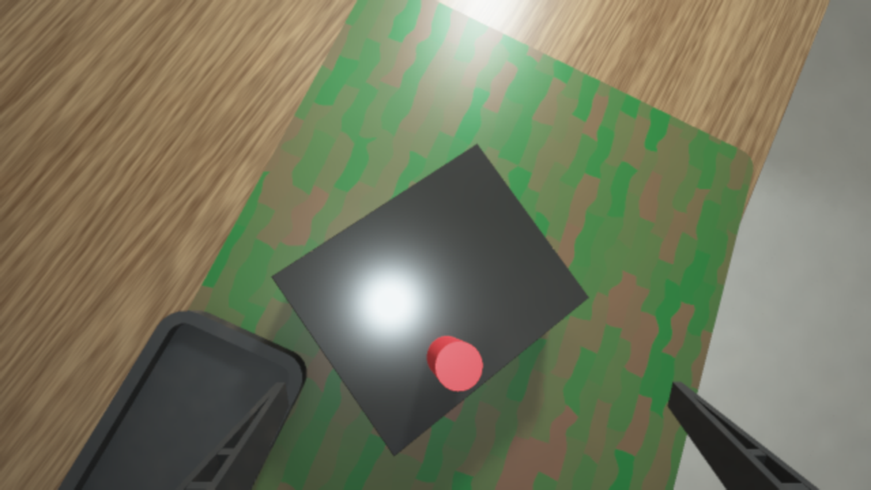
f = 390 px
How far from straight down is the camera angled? Around 12°
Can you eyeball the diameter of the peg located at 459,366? Around 0.8 inches
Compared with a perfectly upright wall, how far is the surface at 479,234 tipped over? Around 90°
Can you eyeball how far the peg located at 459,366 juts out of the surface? Around 1.2 inches
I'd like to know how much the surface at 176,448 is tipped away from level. Around 0°
